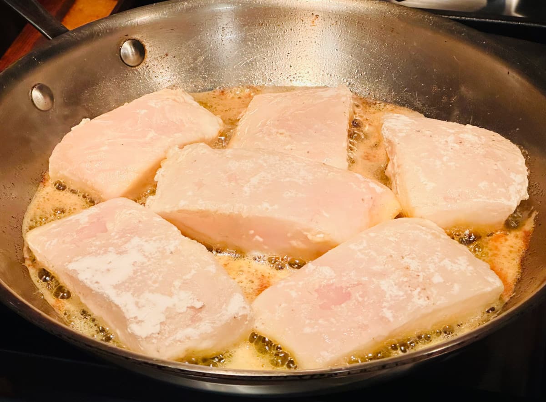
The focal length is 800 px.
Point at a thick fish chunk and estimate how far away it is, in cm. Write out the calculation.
Position in the image: (266, 200)
Endpoints: (157, 189), (395, 213)
Apparent span = √((395 − 157)² + (213 − 189)²) = 239 px
True span ≈ 11.0 cm
Distance from the camera = focal length × true span ÷ apparent span = 800 × 11.0 ÷ 239 = 36.8 cm
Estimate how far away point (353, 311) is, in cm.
32.6
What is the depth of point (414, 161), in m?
0.377
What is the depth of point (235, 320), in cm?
32.4
